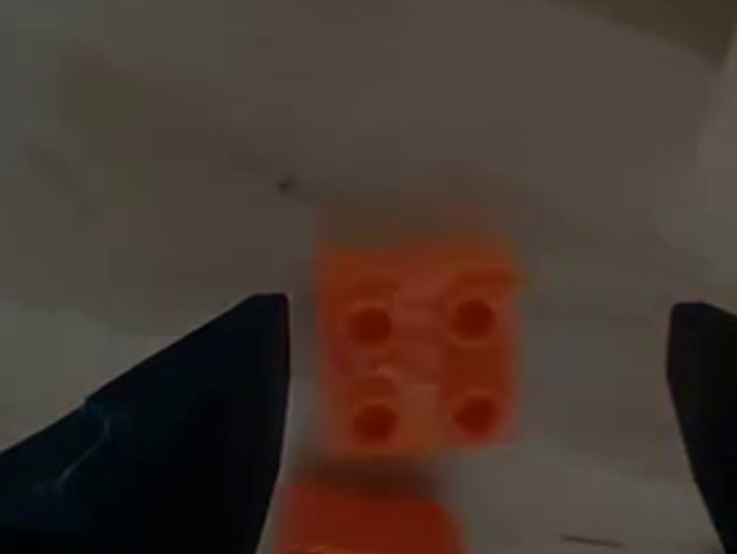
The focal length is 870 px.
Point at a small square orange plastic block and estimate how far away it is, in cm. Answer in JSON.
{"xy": [413, 299], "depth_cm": 13.9}
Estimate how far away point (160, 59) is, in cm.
14.6
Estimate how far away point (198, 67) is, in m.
0.147
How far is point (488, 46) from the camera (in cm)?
15.2
